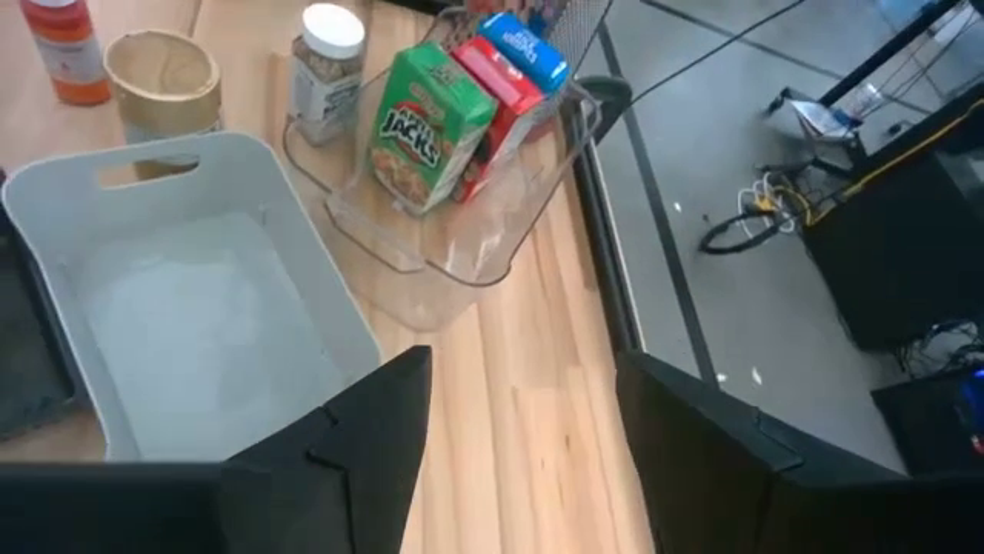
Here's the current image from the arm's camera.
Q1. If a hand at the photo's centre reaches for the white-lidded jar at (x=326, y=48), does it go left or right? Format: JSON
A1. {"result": "left"}

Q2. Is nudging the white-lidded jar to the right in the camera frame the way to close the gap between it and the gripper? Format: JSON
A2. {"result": "yes"}

